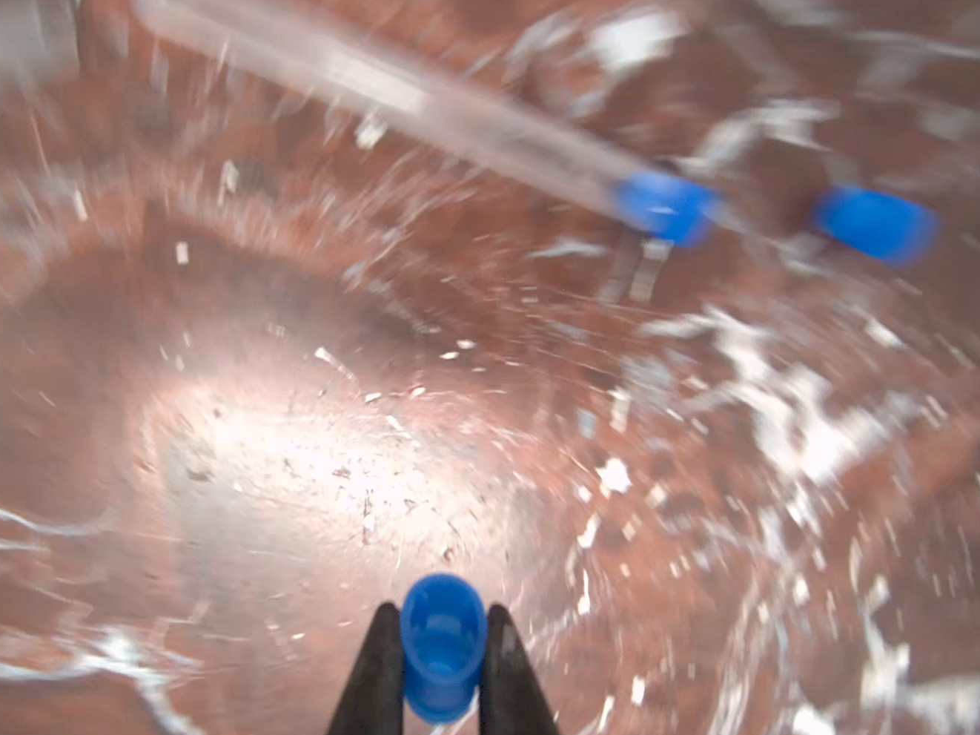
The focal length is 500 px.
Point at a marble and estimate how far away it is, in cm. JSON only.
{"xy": [179, 368], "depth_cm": 15.6}
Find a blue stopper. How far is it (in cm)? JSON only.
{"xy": [441, 616], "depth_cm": 8.8}
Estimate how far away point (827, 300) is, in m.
0.158
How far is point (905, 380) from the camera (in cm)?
16.5
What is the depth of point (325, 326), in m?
0.154
